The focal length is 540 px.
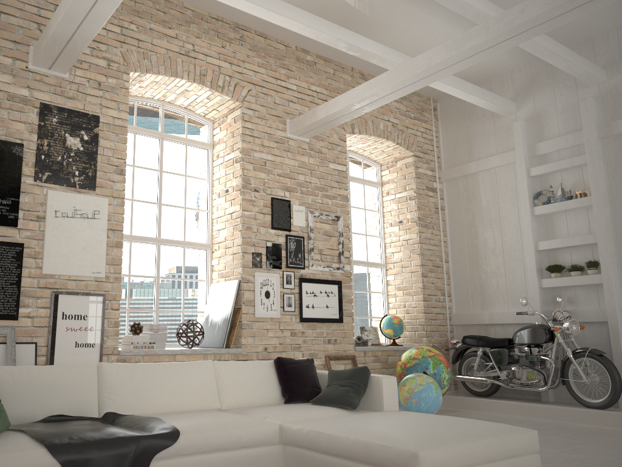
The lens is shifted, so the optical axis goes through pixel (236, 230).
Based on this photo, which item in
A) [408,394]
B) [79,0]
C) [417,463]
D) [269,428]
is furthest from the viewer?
[408,394]

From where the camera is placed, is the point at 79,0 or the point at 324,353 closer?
the point at 79,0

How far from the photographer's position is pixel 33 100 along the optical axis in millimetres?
5108

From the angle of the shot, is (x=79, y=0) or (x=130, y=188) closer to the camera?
(x=79, y=0)

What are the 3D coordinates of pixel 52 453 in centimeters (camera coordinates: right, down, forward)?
(-92, 112, 272)

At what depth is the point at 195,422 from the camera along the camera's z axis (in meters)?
3.34

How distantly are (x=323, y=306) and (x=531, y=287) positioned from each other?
2834mm

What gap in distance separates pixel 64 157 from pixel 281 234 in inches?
106

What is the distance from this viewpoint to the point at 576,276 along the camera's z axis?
6.71m

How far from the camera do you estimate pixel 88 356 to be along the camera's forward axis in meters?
5.01

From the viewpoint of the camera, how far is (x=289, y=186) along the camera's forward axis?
22.1ft

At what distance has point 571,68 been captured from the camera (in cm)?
642

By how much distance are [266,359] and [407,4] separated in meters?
4.42

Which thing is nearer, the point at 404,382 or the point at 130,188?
the point at 404,382

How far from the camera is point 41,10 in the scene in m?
5.30

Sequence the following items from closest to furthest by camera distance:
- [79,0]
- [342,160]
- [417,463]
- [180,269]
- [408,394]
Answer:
[417,463]
[79,0]
[408,394]
[180,269]
[342,160]

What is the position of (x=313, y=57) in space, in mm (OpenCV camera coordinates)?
(1043, -2352, 7360)

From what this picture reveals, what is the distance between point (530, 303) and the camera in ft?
23.8

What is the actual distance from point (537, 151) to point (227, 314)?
482cm

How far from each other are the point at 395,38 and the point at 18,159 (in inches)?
194

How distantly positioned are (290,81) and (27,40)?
3.28 metres

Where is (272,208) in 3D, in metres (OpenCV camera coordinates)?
(0.43, -0.26, 6.51)

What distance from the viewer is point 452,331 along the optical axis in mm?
8116
